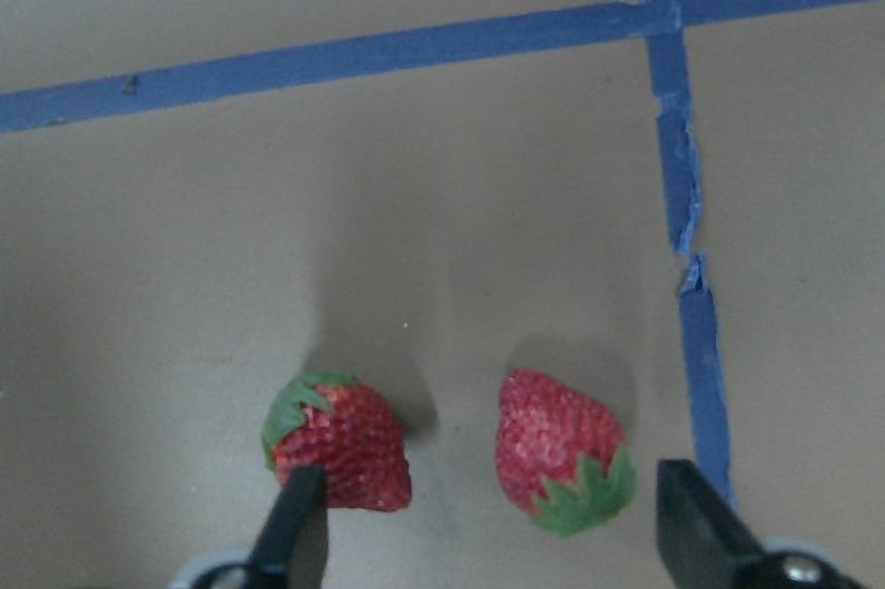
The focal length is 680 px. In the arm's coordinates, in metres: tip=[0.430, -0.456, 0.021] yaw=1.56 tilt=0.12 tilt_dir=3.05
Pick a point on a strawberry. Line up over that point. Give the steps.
Strawberry: pixel (328, 422)
Spot straight below the gripper: (483, 461)
Offset right in the image: about -0.036 m
Offset up in the image: about 0.019 m
Image right, in the arm's axes = (cos(yaw), sin(yaw)) = (cos(1.56), sin(1.56)) = (0.011, 1.000)
Image up, in the arm's axes = (-sin(yaw), cos(yaw)) = (-1.000, 0.011)
Move = offset right * image right + offset up * image up = -0.036 * (0.011, 1.000) + 0.019 * (-1.000, 0.011) = (-0.019, -0.036) m
Target = tip + move = (0.430, -0.456) + (-0.019, -0.036) = (0.411, -0.492) m
Distance to move = sqrt((-0.019)^2 + (-0.036)^2) = 0.041 m
Already lined up (within 0.02 m)? 0.041 >= 0.02, so no
